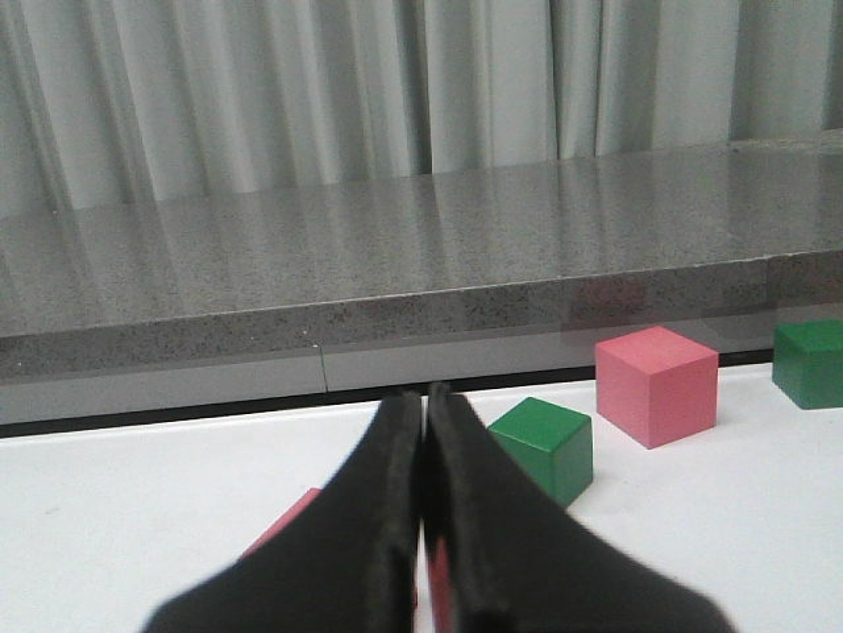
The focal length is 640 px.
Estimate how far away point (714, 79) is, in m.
1.121
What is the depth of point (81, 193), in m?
1.150
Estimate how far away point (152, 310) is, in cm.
57.3
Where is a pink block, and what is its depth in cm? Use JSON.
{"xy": [656, 375], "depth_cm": 44.8}
